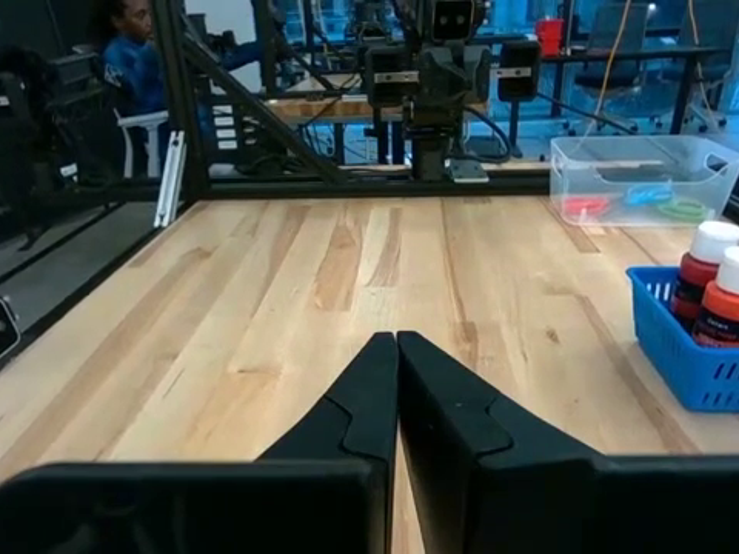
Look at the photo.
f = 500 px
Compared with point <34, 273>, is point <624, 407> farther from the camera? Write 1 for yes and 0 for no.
0
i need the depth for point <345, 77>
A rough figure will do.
About 187 cm
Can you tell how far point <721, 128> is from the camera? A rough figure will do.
About 390 cm
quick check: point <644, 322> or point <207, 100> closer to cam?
Point <644, 322>
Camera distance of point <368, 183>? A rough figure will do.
About 75 cm
